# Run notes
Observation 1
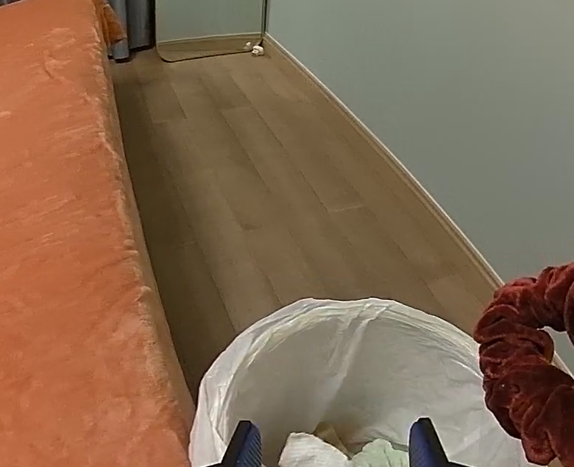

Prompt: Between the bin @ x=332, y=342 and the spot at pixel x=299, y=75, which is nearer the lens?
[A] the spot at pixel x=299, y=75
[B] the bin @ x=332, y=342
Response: [B] the bin @ x=332, y=342

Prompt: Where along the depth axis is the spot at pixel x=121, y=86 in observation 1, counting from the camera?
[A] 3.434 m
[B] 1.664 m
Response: [B] 1.664 m

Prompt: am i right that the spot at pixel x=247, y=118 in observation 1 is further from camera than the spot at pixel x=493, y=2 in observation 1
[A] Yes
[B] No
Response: [A] Yes

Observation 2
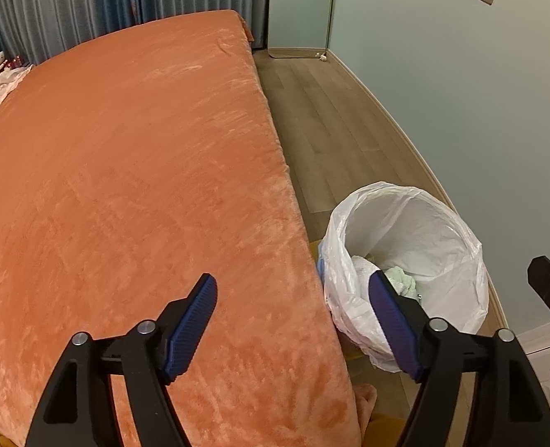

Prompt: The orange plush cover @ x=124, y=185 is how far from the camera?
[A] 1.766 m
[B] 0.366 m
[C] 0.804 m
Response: [B] 0.366 m

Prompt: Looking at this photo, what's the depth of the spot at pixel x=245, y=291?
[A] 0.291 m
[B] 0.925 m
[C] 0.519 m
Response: [A] 0.291 m

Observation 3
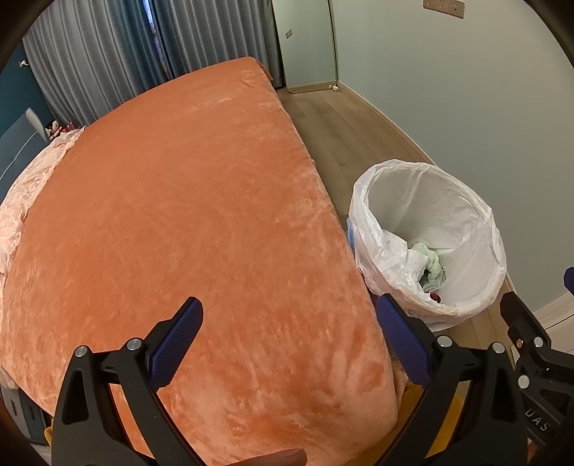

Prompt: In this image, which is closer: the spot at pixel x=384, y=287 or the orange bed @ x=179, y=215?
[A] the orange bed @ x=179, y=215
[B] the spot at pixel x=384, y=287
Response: [B] the spot at pixel x=384, y=287

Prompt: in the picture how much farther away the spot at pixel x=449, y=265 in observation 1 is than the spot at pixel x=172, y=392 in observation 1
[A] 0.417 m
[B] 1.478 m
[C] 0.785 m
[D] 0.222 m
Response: [C] 0.785 m

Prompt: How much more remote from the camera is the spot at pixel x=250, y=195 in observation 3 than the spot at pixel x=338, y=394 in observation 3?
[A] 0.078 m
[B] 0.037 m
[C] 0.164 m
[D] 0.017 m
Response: [C] 0.164 m

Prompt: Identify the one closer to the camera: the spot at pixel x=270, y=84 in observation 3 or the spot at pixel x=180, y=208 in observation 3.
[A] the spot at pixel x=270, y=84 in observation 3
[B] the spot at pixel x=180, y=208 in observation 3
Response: [B] the spot at pixel x=180, y=208 in observation 3

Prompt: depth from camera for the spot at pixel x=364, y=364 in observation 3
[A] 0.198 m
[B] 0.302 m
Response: [A] 0.198 m

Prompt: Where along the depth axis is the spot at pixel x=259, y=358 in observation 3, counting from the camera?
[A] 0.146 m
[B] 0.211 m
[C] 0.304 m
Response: [B] 0.211 m

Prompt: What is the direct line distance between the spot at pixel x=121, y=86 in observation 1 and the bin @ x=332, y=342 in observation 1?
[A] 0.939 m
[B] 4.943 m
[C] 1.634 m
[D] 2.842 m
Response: [C] 1.634 m

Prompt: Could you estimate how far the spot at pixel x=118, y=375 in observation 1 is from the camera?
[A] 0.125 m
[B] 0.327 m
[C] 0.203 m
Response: [B] 0.327 m

